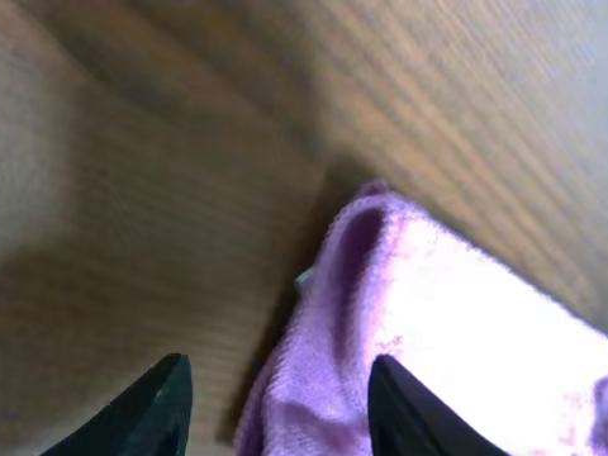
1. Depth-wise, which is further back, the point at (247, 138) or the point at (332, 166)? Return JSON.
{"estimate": "point at (332, 166)"}
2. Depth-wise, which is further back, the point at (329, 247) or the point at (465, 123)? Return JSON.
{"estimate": "point at (465, 123)"}
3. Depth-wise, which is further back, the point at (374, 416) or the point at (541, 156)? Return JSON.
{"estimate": "point at (541, 156)"}
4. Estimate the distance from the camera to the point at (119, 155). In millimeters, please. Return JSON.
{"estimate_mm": 96}
